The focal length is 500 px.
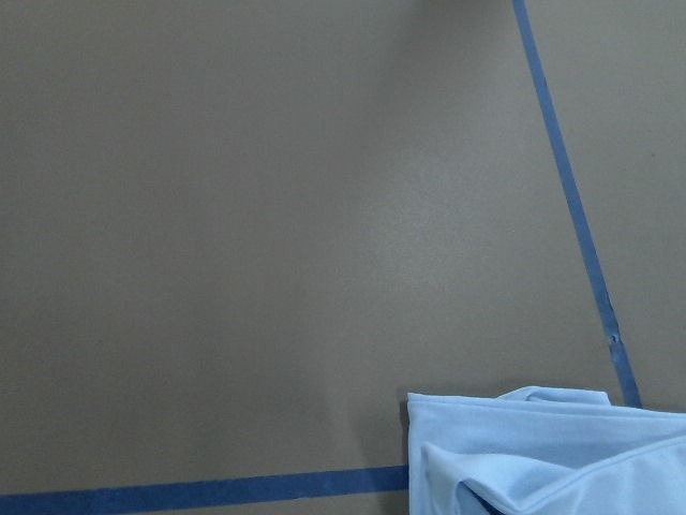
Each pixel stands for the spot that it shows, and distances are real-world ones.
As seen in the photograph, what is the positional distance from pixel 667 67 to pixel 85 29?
40.9 cm

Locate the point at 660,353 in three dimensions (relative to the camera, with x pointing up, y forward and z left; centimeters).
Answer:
(-5.3, 28.1, -17.9)

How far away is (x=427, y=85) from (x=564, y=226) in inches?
4.89

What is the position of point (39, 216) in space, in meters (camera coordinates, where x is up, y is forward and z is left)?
(0.021, 0.239, 0.146)

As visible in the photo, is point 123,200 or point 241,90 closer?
point 123,200

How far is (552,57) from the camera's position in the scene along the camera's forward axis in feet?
1.175

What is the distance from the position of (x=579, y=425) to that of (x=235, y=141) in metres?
0.233

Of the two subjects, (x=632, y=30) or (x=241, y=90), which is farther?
(x=632, y=30)

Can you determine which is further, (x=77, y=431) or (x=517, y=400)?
(x=517, y=400)

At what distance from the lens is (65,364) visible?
216mm

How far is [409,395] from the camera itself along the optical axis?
23.8cm

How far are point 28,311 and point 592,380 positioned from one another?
27.9cm

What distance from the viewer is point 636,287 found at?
29.5cm

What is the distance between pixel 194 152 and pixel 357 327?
0.128 meters

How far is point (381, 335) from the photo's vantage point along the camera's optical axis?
0.251m

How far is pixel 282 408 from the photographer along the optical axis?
227 mm

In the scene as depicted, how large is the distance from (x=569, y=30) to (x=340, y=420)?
0.333 metres

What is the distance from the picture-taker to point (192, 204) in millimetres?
258

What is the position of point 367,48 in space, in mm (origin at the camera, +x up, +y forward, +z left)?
(138, 325, -15)

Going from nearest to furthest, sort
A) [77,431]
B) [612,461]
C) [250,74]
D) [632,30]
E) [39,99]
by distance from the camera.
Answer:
[77,431] → [612,461] → [39,99] → [250,74] → [632,30]

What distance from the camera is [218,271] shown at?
0.246 metres

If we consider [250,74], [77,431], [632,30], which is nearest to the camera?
[77,431]

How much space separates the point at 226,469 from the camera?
0.213 meters
